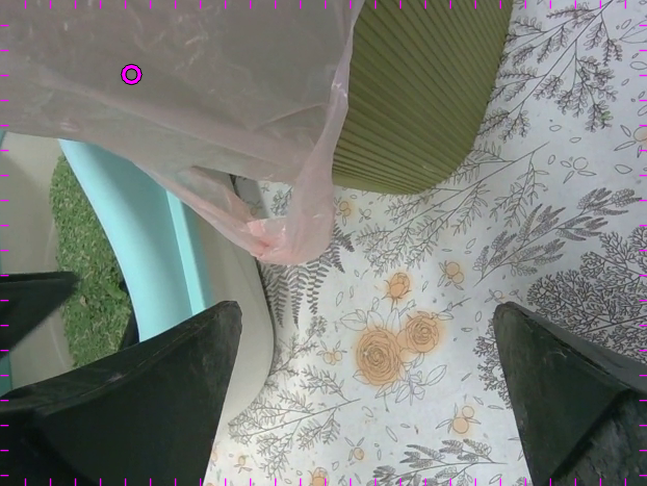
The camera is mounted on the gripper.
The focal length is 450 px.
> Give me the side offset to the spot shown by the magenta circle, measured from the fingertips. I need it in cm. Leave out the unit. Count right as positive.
-5.8
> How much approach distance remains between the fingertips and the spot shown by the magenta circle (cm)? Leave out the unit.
2.3
